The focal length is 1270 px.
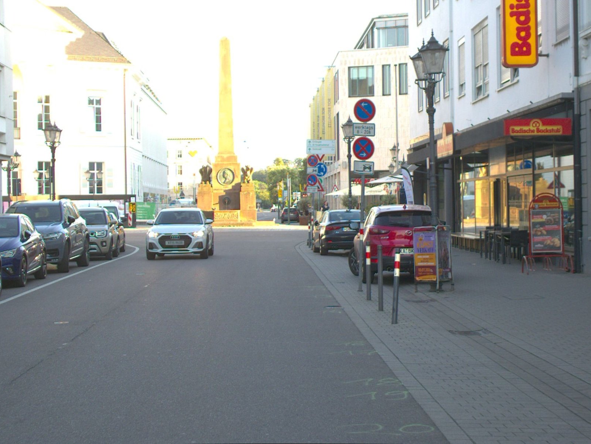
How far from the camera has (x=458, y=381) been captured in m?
11.2

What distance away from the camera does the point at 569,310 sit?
18323mm

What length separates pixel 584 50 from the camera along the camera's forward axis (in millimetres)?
26268

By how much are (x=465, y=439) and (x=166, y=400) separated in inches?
105

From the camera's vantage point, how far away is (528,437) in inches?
337

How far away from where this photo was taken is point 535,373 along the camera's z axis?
1207 centimetres

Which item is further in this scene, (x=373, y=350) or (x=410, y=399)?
(x=373, y=350)

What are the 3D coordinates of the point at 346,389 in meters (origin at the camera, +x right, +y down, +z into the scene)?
(0.43, 1.41, 10.77)

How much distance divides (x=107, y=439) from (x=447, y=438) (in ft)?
7.41

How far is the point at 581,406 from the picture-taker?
10055 mm

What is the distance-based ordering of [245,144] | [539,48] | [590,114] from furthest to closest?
[245,144] → [539,48] → [590,114]

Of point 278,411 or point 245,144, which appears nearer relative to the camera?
point 278,411

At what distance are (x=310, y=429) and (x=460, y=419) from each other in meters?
1.13

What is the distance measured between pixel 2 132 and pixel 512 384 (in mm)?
41359

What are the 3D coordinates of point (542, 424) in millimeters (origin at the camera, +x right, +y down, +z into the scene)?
(1761, 1432, 9046)

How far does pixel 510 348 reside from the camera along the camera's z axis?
563 inches

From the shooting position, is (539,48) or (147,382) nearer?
(147,382)

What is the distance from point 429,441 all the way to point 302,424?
43.1 inches

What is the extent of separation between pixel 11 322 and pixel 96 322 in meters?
1.33

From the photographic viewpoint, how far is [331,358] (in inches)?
512

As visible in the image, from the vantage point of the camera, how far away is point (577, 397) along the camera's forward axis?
1059cm

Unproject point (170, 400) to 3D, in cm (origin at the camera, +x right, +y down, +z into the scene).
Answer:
(-100, 141, 1008)

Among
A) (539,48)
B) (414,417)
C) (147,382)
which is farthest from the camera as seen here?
(539,48)
